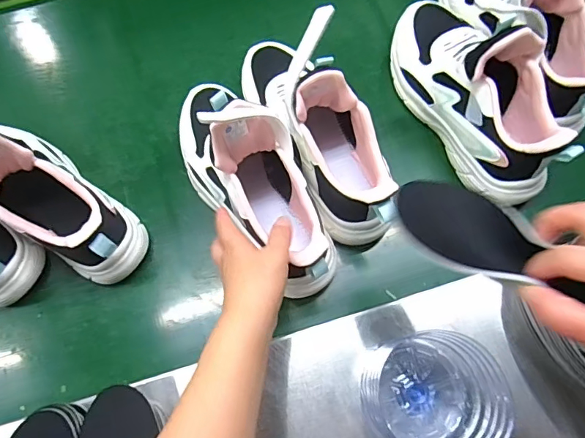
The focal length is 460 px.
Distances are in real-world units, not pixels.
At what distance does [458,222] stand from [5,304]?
469mm

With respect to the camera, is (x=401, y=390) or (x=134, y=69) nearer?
(x=401, y=390)

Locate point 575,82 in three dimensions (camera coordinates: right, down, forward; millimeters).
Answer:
(293, -142, 493)

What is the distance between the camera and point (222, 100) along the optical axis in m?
0.41

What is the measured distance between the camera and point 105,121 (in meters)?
0.57

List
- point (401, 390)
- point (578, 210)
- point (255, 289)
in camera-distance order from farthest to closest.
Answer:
point (401, 390)
point (255, 289)
point (578, 210)

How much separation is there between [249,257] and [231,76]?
31.3cm

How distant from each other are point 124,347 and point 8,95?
35.4 centimetres

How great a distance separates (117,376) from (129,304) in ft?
0.25

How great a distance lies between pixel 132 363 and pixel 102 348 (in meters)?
0.04

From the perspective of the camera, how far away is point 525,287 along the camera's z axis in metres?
0.30

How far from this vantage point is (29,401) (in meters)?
0.47

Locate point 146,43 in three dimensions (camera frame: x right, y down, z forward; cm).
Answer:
(-20.2, -24.3, 61.9)

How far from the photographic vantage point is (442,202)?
1.150 ft

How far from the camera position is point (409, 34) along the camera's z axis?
0.57m

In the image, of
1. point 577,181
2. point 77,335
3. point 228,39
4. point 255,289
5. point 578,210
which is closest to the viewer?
point 578,210

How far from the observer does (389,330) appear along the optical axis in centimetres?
62.9

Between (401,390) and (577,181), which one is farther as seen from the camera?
(577,181)

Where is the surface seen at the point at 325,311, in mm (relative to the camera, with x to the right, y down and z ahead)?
(42, 123, 612)

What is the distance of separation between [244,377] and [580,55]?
19.94 inches

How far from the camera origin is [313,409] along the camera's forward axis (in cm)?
44.6

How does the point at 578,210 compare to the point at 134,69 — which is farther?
the point at 134,69

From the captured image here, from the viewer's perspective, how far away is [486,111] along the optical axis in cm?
48.3
